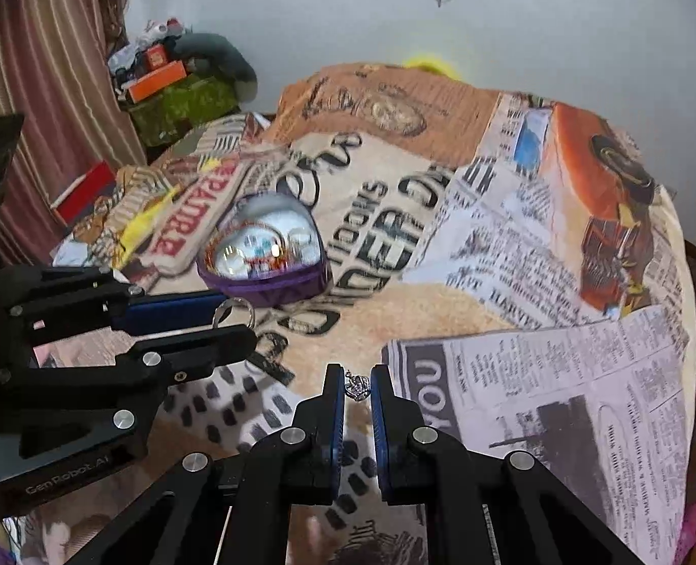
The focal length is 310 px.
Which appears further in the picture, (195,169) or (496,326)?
(195,169)

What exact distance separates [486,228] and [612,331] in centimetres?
15.1

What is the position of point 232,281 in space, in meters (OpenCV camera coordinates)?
(-0.082, -0.001, 0.214)

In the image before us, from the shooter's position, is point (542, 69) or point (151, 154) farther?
point (151, 154)

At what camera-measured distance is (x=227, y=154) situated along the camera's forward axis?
0.863 m

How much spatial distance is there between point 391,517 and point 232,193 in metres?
0.322

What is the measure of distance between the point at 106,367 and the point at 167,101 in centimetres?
156.0

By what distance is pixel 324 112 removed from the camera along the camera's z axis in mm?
466

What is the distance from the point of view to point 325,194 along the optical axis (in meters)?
0.293

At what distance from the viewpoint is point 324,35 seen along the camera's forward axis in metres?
1.084

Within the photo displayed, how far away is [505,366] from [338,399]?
0.420 feet

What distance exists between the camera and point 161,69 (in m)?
0.990

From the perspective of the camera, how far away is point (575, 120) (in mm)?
430

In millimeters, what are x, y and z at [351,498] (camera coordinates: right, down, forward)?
(1, 96, 117)

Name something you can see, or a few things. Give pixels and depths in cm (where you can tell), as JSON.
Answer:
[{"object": "striped curtain", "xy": [32, 90]}, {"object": "tin", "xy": [265, 262], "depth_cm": 23.2}, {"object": "small silver crown-shaped ring", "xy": [358, 387]}]

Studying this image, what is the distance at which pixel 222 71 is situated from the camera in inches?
49.51

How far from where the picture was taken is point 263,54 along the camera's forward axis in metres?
1.241

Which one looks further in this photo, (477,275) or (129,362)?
(477,275)
